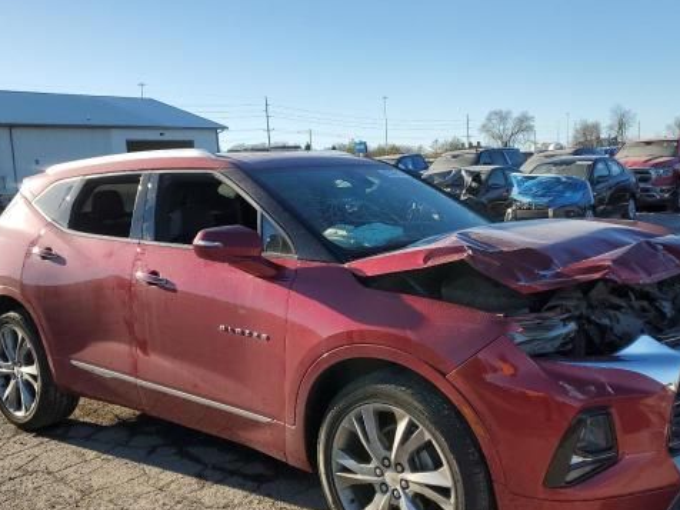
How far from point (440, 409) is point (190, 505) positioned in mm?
1627

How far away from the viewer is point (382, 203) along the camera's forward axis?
13.3 feet

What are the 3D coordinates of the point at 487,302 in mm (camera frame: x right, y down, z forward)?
(593, 189, 2911)

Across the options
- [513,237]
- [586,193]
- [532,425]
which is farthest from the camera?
[586,193]

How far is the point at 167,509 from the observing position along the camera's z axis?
369 centimetres

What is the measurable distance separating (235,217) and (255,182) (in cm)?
30

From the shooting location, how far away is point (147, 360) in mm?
3972

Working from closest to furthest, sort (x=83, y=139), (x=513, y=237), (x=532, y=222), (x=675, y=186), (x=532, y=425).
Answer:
(x=532, y=425), (x=513, y=237), (x=532, y=222), (x=675, y=186), (x=83, y=139)

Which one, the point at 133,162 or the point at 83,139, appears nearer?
the point at 133,162

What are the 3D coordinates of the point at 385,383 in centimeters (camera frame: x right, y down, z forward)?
(18, 52, 295)

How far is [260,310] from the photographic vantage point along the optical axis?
337cm

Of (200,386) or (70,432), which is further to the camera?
(70,432)

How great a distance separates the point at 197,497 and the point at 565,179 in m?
11.2

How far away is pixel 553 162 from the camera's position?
54.0 feet

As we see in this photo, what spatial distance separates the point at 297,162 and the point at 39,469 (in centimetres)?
235

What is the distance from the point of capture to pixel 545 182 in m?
13.4

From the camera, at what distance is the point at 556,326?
2771mm

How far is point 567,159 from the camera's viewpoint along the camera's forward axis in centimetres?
1637

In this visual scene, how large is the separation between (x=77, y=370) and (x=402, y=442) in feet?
7.79

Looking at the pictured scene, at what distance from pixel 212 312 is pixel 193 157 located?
998 millimetres

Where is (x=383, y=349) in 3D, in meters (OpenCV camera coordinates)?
(0.18, 0.38, 2.92)

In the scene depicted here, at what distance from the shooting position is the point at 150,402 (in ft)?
13.3

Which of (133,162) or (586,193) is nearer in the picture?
(133,162)
